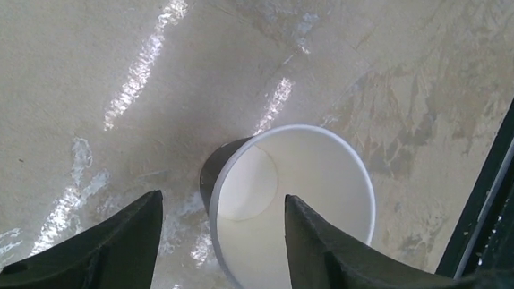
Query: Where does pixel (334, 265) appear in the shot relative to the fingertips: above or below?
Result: below
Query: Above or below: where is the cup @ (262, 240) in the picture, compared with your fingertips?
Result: below
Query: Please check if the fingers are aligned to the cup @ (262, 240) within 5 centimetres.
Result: no
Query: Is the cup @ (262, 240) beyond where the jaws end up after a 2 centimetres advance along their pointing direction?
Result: yes
